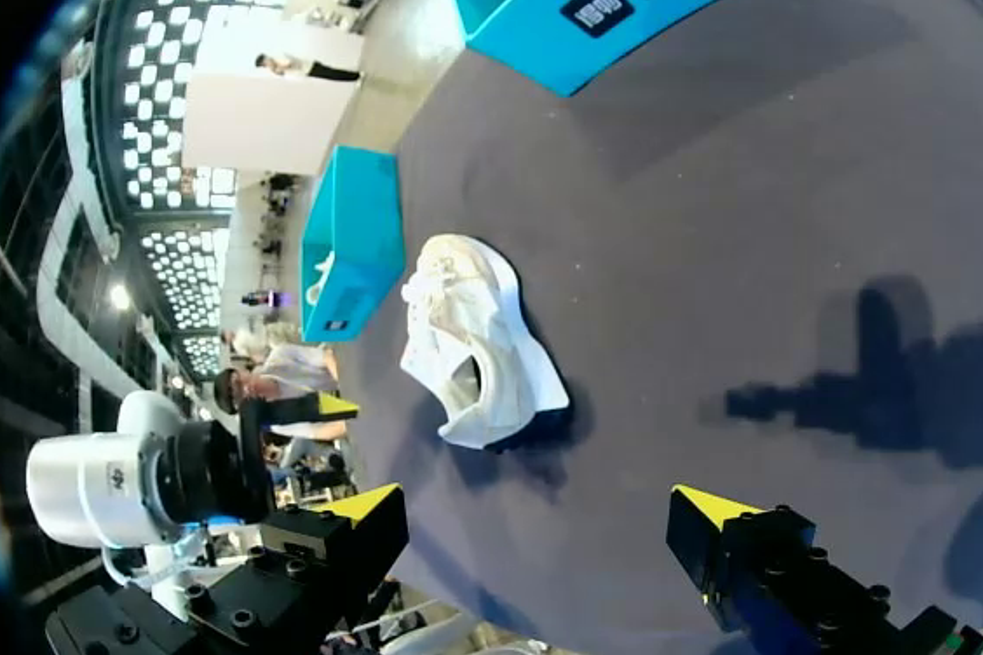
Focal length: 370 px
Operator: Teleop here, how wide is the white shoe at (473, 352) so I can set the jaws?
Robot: Roughly 14.2 cm.
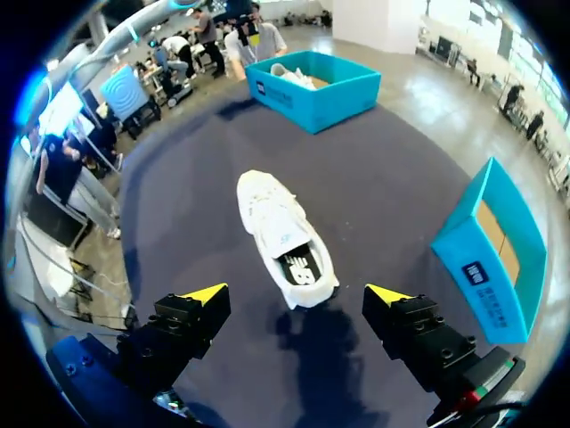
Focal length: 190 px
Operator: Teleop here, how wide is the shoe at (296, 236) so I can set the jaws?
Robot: Roughly 8.4 cm.
